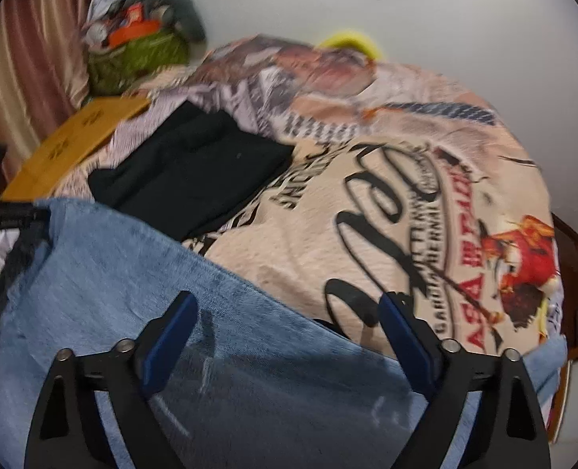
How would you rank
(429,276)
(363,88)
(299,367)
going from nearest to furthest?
(299,367) → (429,276) → (363,88)

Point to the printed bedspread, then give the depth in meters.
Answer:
(374, 166), 0.218 meters

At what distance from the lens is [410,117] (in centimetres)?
33.0

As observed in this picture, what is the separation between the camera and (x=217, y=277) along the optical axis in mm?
147

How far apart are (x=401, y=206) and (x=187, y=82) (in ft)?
1.676

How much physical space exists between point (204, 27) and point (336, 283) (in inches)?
61.94

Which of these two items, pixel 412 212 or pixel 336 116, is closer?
pixel 412 212

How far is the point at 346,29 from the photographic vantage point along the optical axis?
836 mm

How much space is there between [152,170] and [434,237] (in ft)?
1.177

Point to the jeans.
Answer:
(96, 277)

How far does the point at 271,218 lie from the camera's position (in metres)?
0.184

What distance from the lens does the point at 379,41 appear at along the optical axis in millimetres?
830

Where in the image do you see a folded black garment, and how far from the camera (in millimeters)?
(191,174), 315 millimeters

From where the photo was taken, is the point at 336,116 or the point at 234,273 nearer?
the point at 234,273

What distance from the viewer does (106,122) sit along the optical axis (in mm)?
450

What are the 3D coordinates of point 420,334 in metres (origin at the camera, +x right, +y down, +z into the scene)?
(0.047, 0.036, 0.074)

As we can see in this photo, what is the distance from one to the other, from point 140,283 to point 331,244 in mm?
137

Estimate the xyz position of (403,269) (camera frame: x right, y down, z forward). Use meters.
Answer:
(0.082, 0.025, 0.161)

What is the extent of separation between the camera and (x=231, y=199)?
269mm

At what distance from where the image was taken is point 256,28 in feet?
3.157
